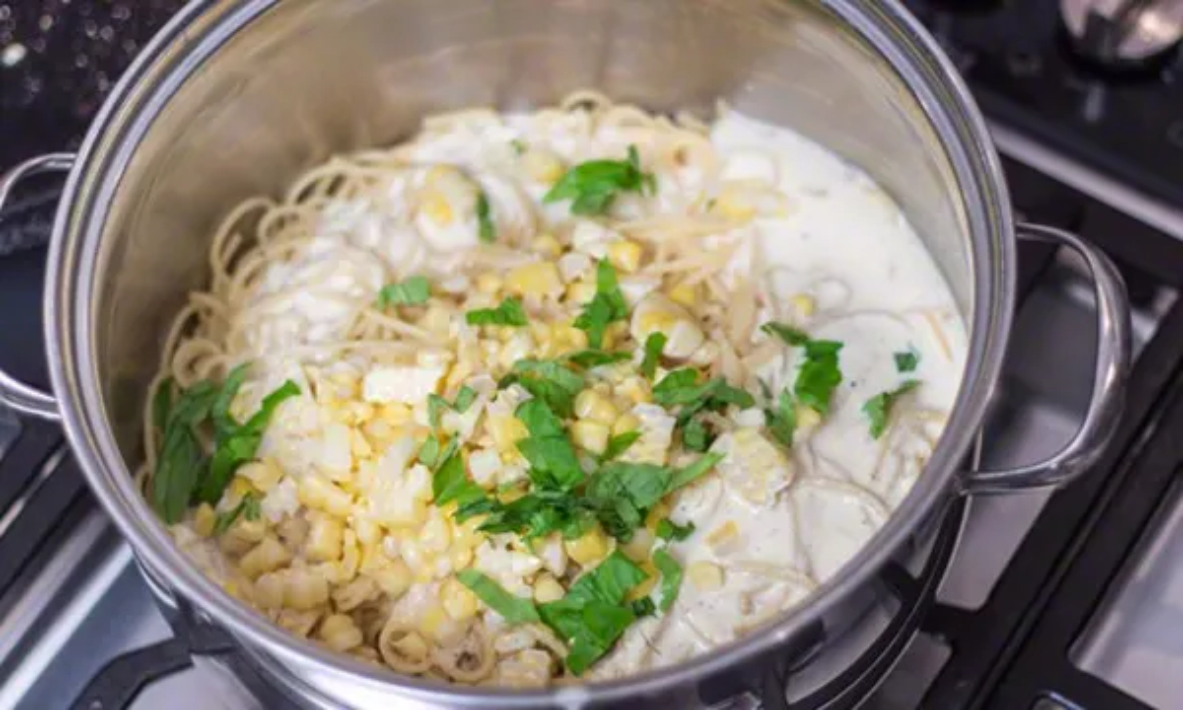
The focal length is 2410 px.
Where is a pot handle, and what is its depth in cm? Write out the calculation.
Pixel: (1101, 377)
Edge pixels: (1047, 486), (1109, 259)
Apparent size = √((1109 − 1047)² + (486 − 259)²) = 235 px
Real size ≈ 6.5 cm
Depth = focal length × real size / apparent size = 2410 × 6.5 / 235 = 66.7 cm
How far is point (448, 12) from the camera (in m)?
0.806
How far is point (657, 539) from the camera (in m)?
0.721
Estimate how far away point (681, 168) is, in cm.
82.4
